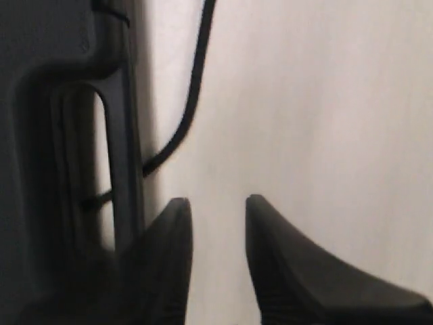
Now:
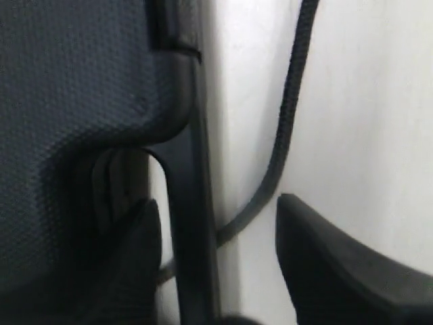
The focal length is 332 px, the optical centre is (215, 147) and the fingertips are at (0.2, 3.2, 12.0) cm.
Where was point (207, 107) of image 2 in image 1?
[137, 68]
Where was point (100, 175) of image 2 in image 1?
[56, 104]
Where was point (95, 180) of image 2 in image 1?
[53, 106]
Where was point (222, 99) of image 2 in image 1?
[150, 63]
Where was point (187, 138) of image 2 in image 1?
[119, 81]
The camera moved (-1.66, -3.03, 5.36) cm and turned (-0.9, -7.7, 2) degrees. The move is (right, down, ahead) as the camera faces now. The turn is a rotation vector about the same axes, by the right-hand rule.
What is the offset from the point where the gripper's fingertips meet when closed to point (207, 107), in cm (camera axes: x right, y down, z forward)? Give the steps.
In image 1: (137, 68)
Lens distortion: small
With the camera's turn undone = (137, 68) rotated by (0.9, 7.7, -2) degrees = (180, 66)
Disparity in y = 66 - 107 = -41 px
Pixels from centre = 66 - 147 = -81 px
Depth = (focal length · move down - pixels from centre · move ahead) / disparity = (332 · (-3.03) - (-81) · 5.36) / (-41) = (-1005.96 - (-434.16)) / (-41) = -571.8 / (-41) = 13.9 cm
Right of the camera = (x - centre x) · depth / focal length = (207 - 215) · 13.9 / 332 = -0.3 cm
Down from the camera = (y - centre y) · depth / focal length = (107 - 147) · 13.9 / 332 = -1.7 cm
Offset = (right, down, depth) - fingertips = (-0.3, -1.7, 13.9) - (0.2, 3.2, 12.0) = (-0.5, -4.9, 1.9) cm
Would the fingertips close on that exact spot? no
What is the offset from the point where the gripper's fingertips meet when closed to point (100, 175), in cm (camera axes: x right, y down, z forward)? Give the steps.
In image 1: (56, 104)
Lens distortion: small
With the camera's turn undone = (56, 104) rotated by (0.9, 7.7, -2) degrees = (106, 106)
Disparity in y = 106 - 175 = -69 px
Pixels from centre = 106 - 147 = -41 px
Depth = (focal length · move down - pixels from centre · move ahead) / disparity = (332 · (-3.03) - (-41) · 5.36) / (-69) = (-1005.96 - (-219.76)) / (-69) = -786.2 / (-69) = 11.4 cm
Right of the camera = (x - centre x) · depth / focal length = (100 - 215) · 11.4 / 332 = -3.9 cm
Down from the camera = (y - centre y) · depth / focal length = (175 - 147) · 11.4 / 332 = 1.0 cm
Offset = (right, down, depth) - fingertips = (-3.9, 1.0, 11.4) - (0.2, 3.2, 12.0) = (-4.1, -2.2, -0.6) cm
Would the fingertips close on that exact spot? no
